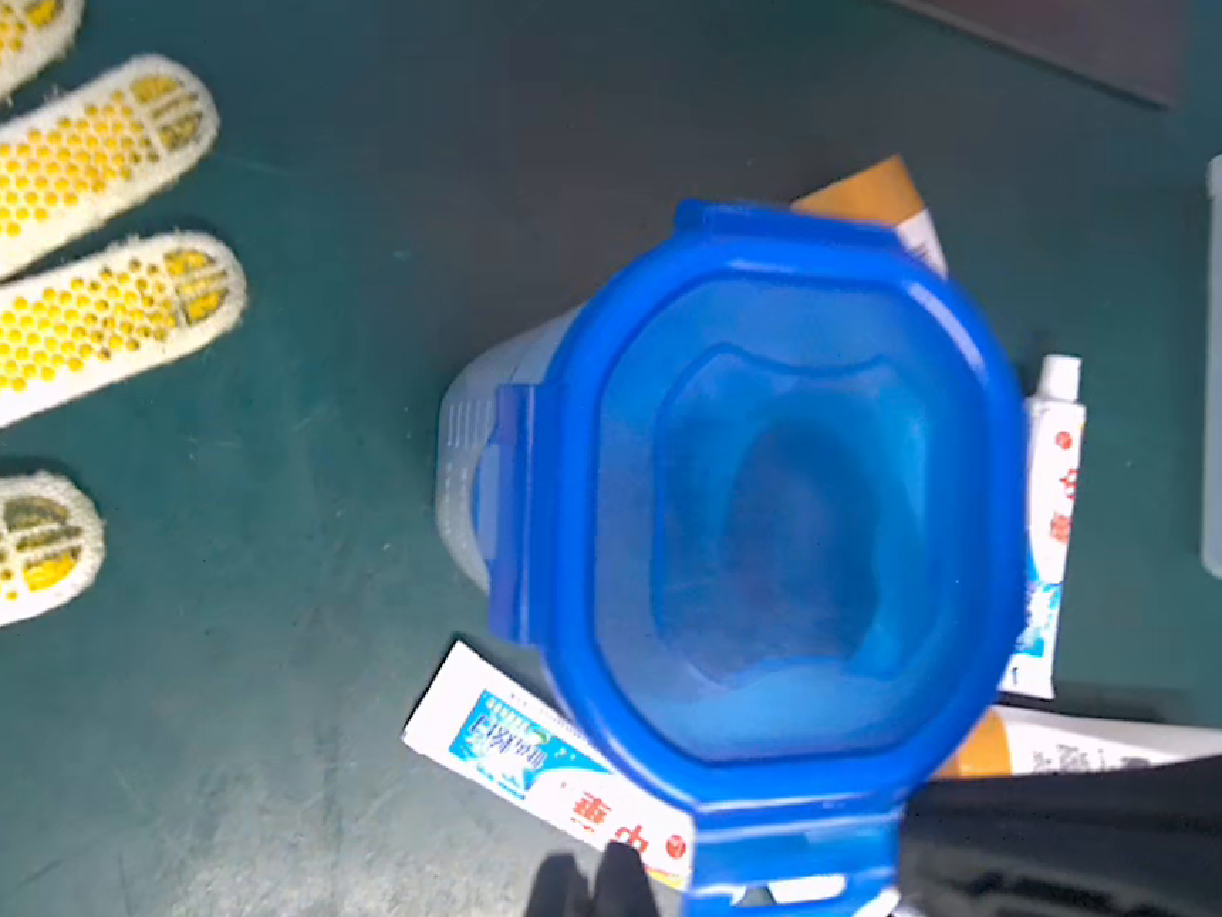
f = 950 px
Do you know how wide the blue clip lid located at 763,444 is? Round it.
8 centimetres
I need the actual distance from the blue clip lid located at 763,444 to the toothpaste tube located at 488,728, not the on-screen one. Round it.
16 centimetres
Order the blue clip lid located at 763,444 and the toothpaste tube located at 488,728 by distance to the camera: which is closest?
the blue clip lid
